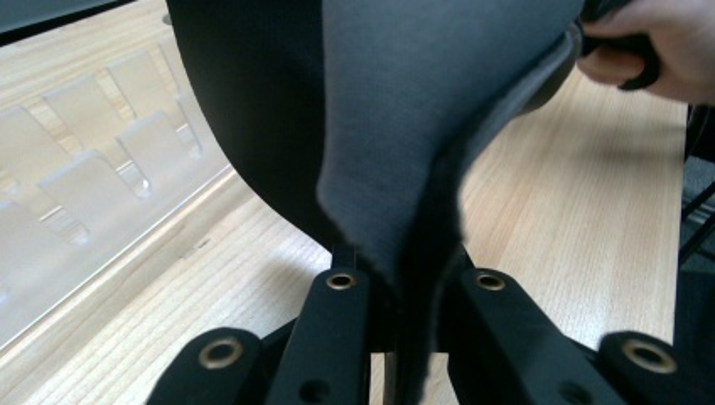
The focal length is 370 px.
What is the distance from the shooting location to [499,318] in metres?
0.063

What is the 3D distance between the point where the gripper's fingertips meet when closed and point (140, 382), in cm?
16.1

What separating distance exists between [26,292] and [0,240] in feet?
0.104

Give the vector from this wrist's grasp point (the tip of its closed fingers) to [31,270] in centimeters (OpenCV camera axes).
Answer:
(-18.7, 3.0, 8.4)

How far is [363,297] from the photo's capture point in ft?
0.228

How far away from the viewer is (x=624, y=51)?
23.7 cm

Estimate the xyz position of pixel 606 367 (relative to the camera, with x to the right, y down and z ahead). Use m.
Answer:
(0.038, 0.025, 0.055)

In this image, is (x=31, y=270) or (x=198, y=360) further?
(x=31, y=270)

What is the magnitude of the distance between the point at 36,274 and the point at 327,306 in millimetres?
217

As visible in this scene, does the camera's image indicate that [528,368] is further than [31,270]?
No

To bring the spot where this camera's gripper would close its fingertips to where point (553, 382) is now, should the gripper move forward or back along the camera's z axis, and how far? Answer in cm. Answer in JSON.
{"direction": "back", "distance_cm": 6.5}

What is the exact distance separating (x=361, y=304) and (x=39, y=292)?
21.3cm

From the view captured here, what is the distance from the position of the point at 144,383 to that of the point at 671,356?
21.3 centimetres

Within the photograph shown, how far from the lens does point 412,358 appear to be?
81mm

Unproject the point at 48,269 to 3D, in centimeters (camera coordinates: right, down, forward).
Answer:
(-17.4, 3.7, 20.4)

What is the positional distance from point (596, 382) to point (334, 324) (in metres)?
0.038

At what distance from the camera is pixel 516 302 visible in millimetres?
67

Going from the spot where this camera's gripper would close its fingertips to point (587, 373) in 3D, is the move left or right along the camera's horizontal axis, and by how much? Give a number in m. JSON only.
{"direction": "right", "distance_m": 0.022}

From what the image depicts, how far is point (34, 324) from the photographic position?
0.180m

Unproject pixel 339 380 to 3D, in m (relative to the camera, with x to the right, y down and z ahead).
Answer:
(-0.002, 0.024, 0.050)

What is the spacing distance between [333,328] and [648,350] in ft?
0.163

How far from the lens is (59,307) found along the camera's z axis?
0.629 feet

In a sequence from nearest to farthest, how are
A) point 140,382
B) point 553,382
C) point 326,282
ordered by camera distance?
1. point 553,382
2. point 326,282
3. point 140,382

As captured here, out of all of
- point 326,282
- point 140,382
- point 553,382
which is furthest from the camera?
point 140,382

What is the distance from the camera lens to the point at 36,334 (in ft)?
0.581

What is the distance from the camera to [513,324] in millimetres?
61
